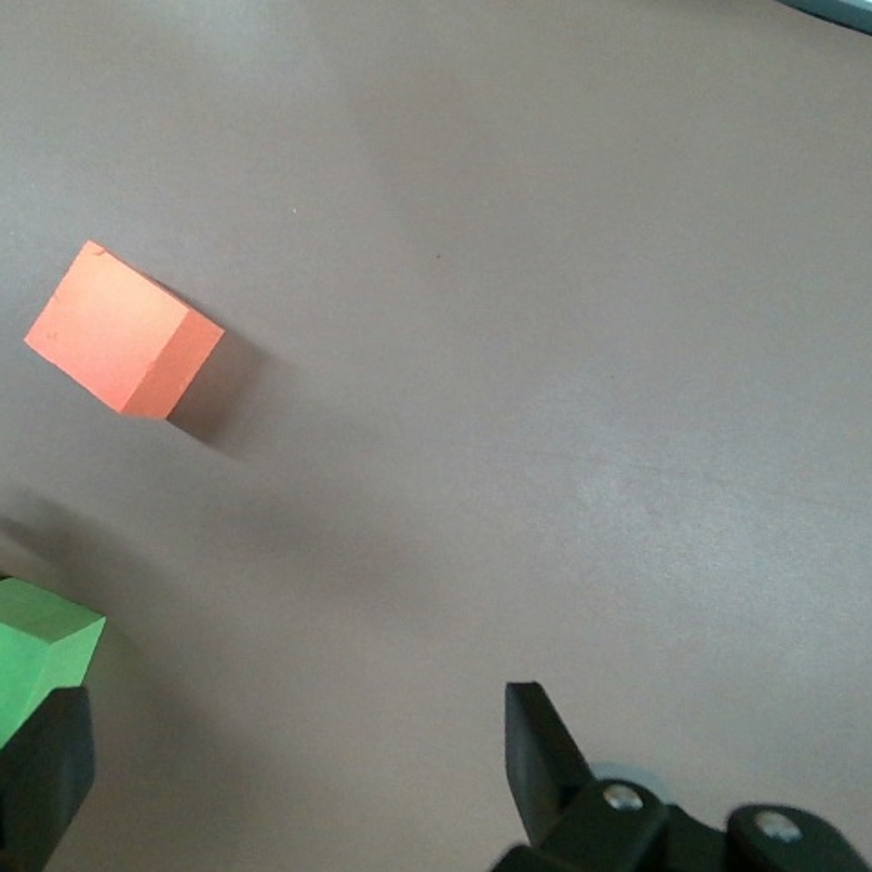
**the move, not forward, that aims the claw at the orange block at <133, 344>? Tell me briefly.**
The move is 86 mm left and 84 mm up.

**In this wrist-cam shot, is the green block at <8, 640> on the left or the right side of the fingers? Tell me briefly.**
For the green block at <8, 640>, it's left.

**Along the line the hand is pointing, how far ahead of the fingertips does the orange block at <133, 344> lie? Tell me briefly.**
It's 173 mm.

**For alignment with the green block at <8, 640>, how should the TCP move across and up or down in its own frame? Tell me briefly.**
It's 147 mm left and 54 mm down.

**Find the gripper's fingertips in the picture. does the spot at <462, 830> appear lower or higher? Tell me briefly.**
The spot at <462, 830> is lower in the picture.

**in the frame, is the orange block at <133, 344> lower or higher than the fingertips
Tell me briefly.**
In the frame, the orange block at <133, 344> appears higher than the fingertips.

